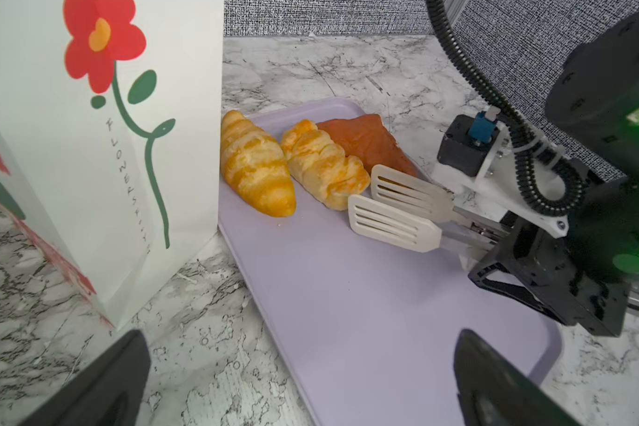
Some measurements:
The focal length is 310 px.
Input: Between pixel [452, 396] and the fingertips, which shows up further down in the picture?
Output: pixel [452, 396]
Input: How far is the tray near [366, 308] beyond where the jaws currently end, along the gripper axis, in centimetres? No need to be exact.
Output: 15 cm
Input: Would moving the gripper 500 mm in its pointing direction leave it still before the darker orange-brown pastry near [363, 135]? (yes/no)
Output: no
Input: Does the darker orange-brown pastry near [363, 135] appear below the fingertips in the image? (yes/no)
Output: no
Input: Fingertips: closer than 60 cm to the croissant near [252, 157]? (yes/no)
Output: yes
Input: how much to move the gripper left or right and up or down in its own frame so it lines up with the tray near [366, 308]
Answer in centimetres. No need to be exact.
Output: right 7 cm; down 15 cm
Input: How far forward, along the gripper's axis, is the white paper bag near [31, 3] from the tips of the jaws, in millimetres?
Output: 45 mm
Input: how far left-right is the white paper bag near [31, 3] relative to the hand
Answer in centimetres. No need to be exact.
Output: left 8 cm
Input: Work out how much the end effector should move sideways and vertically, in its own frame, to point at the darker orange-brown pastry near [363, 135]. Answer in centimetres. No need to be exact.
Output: right 8 cm; down 5 cm
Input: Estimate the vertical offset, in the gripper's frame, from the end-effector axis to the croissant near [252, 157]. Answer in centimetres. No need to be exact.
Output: down 5 cm
